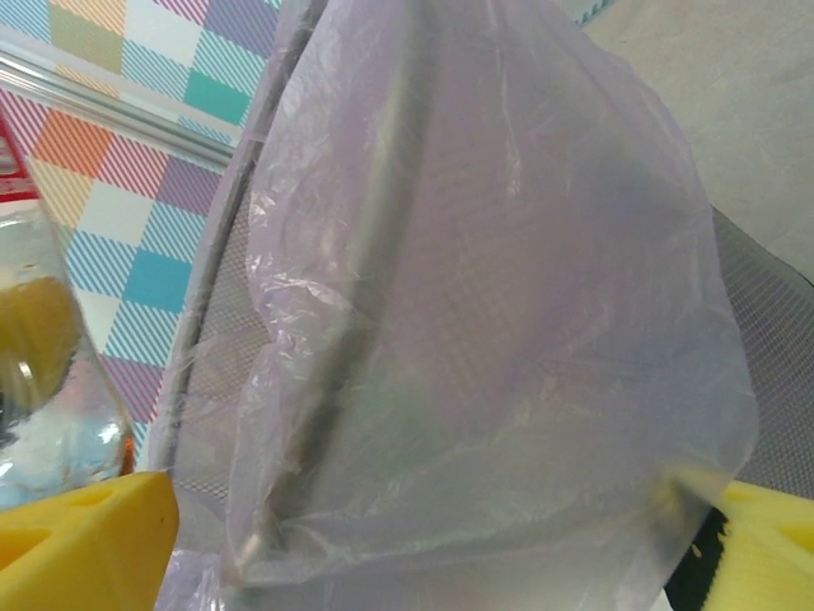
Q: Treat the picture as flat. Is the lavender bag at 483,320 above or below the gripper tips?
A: above
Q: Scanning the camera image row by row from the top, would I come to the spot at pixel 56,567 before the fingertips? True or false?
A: false
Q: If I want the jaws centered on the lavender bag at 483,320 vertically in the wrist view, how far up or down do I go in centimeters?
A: up 3.2 cm
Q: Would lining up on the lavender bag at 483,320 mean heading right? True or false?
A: true
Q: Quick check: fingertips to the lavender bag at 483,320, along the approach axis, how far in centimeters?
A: 1.0 cm
